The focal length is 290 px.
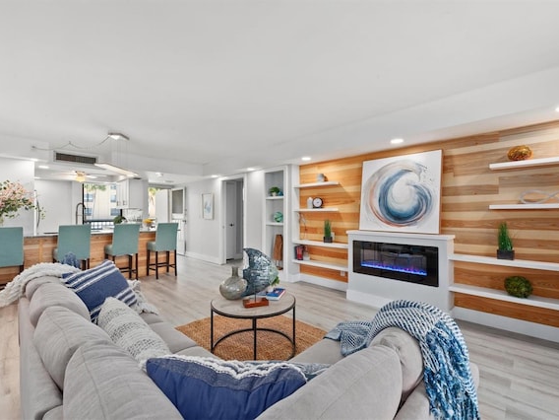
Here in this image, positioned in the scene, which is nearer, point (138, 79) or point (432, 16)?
point (432, 16)

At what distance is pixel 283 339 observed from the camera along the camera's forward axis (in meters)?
2.84

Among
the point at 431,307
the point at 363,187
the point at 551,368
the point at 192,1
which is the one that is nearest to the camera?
the point at 431,307

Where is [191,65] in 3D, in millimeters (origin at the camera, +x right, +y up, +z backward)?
(-731, 1197, -2372)

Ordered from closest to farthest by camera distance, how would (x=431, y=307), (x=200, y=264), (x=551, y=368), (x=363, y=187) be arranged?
(x=431, y=307) < (x=551, y=368) < (x=363, y=187) < (x=200, y=264)

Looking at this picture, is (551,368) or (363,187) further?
(363,187)

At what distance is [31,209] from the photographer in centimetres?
475

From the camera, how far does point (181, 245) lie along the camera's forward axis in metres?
8.29

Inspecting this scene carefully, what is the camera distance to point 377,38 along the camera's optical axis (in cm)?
201

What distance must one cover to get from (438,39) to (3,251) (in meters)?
5.34

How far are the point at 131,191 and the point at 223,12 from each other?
6.31 m

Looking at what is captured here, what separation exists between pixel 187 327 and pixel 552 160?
13.2 feet

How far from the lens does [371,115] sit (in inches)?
140

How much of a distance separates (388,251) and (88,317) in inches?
136

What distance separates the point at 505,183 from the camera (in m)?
3.12

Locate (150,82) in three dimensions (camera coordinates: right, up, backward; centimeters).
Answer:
(-120, 118, -265)

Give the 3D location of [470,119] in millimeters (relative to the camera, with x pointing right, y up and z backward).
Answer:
(1913, 900, -2838)

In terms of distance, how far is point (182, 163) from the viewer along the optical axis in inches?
261

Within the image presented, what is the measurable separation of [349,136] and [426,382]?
130 inches

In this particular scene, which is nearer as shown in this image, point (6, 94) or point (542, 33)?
point (542, 33)

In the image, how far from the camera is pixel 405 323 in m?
1.24

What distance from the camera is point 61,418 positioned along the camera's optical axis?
0.79 meters

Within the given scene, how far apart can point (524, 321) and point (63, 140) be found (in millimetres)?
6670
